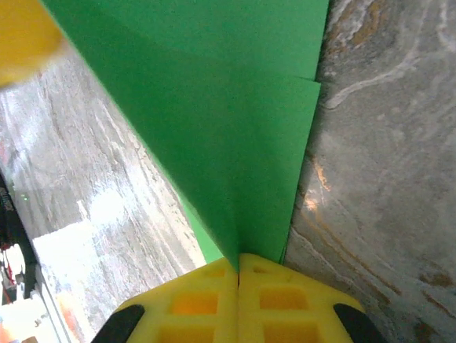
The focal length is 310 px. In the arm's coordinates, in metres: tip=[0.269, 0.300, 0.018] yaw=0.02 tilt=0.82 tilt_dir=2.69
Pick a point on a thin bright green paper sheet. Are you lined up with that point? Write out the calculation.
Thin bright green paper sheet: at (204, 52)
Spot straight below the gripper: (247, 266)
Error right in the image ≈ -0.002 m
Error up in the image ≈ 0.064 m
Image right, in the arm's axes = (cos(yaw), sin(yaw)) = (cos(0.02), sin(0.02)) = (1.000, 0.020)
Image up, in the arm's axes = (-sin(yaw), cos(yaw)) = (-0.020, 1.000)
Move = error right · image right + error up · image up = -0.002 · (1.000, 0.020) + 0.064 · (-0.020, 1.000) = (-0.003, 0.064) m
Target = tip + move = (0.269, 0.300) + (-0.003, 0.064) = (0.266, 0.364) m
Distance to move = √((-0.003)² + 0.064²) = 0.064 m
Lined up (within 0.02 m)? 0.064 ≥ 0.02, so no
